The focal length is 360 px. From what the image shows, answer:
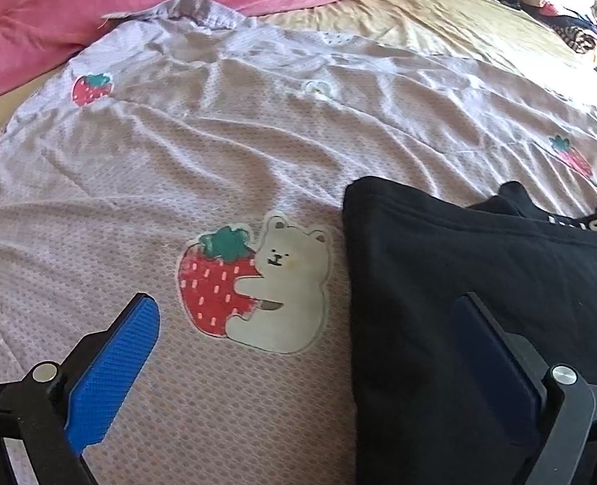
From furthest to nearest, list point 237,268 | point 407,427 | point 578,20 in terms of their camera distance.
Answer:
1. point 578,20
2. point 237,268
3. point 407,427

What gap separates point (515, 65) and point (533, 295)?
1.983ft

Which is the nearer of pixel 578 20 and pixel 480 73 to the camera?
pixel 480 73

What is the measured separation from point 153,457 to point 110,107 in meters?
0.320

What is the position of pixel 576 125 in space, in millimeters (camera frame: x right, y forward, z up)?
(409, 392, 157)

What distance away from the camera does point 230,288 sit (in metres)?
0.204

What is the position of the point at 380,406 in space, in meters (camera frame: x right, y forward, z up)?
(0.036, 0.146, -0.073)

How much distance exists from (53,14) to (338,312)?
60.9 cm

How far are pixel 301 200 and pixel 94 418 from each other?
0.633 feet

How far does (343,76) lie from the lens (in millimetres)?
350

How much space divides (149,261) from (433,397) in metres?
0.173

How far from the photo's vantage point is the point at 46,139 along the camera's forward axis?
0.921 feet

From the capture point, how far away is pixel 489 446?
0.126m

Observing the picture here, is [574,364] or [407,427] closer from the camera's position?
[407,427]

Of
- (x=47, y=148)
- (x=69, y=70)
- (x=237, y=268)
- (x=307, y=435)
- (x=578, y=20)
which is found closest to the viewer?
(x=307, y=435)

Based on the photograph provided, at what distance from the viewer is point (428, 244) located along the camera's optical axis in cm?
20.3

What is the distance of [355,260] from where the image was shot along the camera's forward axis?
19.6cm

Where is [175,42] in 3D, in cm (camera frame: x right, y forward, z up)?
(-18.2, 44.3, 28.4)

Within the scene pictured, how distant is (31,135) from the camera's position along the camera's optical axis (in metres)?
0.284

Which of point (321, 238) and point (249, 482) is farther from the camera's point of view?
point (321, 238)

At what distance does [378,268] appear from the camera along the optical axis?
188 mm

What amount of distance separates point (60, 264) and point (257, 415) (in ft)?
0.506

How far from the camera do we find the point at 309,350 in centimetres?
18.5
